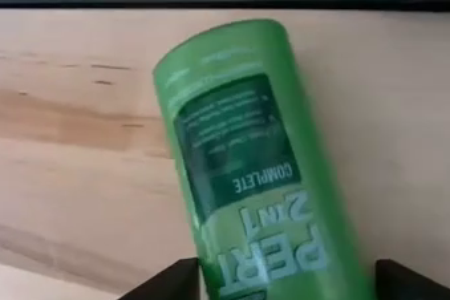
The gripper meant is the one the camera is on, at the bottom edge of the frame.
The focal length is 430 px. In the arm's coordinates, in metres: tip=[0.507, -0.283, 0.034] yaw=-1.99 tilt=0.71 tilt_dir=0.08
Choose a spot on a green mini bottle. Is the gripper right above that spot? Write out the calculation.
Green mini bottle: at (259, 195)
Where the gripper would land: (294, 286)
Offset right in the picture ≈ 0.002 m
Offset up in the picture ≈ 0.016 m
Picture right, in the arm's axes = (cos(yaw), sin(yaw)) = (cos(-1.99), sin(-1.99)) = (-0.407, -0.913)
Picture up, in the arm's axes = (-sin(yaw), cos(yaw)) = (0.913, -0.407)
Move = offset right × picture right + offset up × picture up = 0.002 × (-0.407, -0.913) + 0.016 × (0.913, -0.407) = (0.014, -0.008) m
Goal = tip + move = (0.507, -0.283) + (0.014, -0.008) = (0.521, -0.291) m
Distance to move = √(0.014² + (-0.008)²) = 0.016 m
Lined up (within 0.02 m)? 0.016 < 0.02, so yes
